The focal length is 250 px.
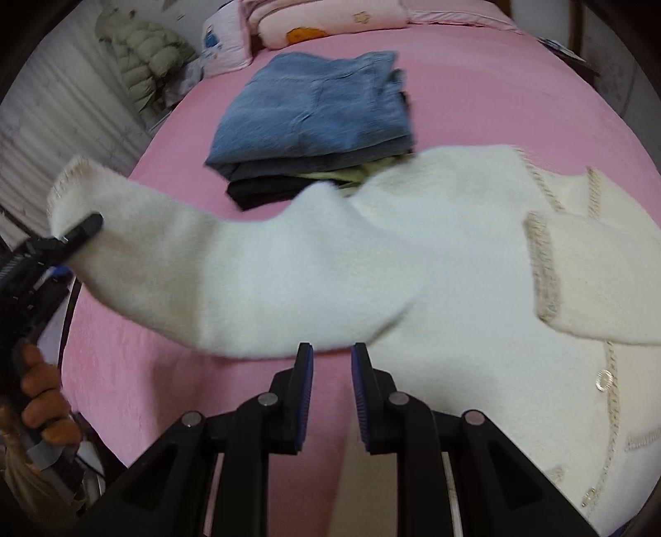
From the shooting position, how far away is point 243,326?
24.6 cm

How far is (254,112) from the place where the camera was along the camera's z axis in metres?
0.277

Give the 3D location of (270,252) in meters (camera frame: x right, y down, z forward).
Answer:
(-0.067, -0.036, 0.274)

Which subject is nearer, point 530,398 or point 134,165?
point 530,398

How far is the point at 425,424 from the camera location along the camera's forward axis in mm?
61

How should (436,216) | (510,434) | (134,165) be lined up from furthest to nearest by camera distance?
1. (134,165)
2. (436,216)
3. (510,434)

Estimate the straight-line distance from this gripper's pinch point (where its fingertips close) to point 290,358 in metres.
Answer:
0.123

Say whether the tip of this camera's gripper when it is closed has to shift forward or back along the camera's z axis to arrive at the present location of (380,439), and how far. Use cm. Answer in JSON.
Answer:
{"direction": "back", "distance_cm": 6.7}

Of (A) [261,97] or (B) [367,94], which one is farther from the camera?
(A) [261,97]

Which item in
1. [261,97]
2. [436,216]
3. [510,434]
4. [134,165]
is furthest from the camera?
[134,165]

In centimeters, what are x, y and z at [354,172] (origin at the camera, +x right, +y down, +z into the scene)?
(2.8, -13.5, 28.3)

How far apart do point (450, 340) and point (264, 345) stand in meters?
0.174

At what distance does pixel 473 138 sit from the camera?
291mm

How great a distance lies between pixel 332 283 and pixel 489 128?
1.190 ft

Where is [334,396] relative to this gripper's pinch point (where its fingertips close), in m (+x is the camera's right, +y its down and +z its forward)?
(0.002, 0.064, 0.081)

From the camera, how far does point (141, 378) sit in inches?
11.35

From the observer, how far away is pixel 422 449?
0.052 m

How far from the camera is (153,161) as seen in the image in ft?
1.921

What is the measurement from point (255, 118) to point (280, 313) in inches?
9.90

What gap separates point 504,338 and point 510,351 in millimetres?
14

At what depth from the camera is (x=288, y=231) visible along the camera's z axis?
27.7 centimetres

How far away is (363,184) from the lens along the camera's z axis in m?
0.281

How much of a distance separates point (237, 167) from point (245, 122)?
0.065 meters

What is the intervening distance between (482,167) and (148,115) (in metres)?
2.176

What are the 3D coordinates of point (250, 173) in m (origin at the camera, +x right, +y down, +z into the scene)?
(-0.108, -0.148, 0.303)

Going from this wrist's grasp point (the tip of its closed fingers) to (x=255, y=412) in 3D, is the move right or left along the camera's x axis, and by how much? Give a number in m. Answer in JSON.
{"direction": "left", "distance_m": 0.025}

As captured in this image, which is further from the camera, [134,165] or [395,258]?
[134,165]
